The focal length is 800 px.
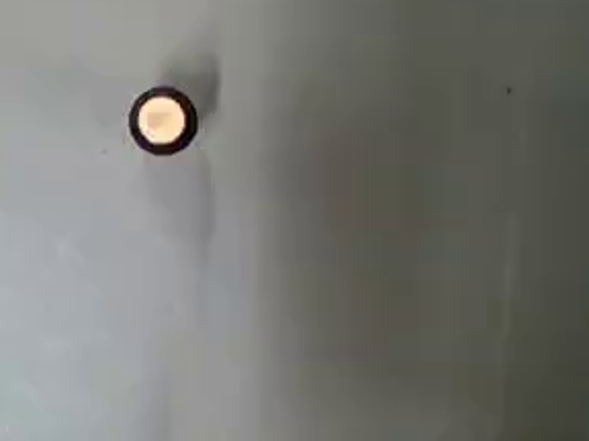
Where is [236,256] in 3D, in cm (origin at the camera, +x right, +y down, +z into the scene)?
(-4.4, 2.7, 59.1)

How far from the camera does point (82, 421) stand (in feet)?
1.921

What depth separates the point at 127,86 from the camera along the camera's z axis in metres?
0.569

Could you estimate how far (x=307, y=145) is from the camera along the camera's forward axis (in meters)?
0.591

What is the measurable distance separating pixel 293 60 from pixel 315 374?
236mm

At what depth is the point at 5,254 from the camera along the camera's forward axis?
0.567m

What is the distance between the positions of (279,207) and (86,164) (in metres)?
0.145

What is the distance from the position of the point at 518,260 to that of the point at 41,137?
366mm

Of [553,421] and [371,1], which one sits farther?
[553,421]

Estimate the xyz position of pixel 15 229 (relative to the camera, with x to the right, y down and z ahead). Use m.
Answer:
(-0.206, 0.007, 0.567)

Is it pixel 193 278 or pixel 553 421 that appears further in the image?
pixel 553 421

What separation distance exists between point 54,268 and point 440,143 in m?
0.300

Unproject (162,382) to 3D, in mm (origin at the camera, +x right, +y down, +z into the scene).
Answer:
(-100, 123, 592)

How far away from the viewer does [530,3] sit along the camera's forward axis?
1.982 feet

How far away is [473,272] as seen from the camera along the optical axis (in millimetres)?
617

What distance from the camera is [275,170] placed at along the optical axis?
0.589 m

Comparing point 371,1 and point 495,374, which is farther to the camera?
point 495,374

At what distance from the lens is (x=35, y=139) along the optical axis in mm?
563

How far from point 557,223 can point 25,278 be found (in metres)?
0.399

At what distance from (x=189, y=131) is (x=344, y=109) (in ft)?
0.450

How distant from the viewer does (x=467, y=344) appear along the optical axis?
0.621m
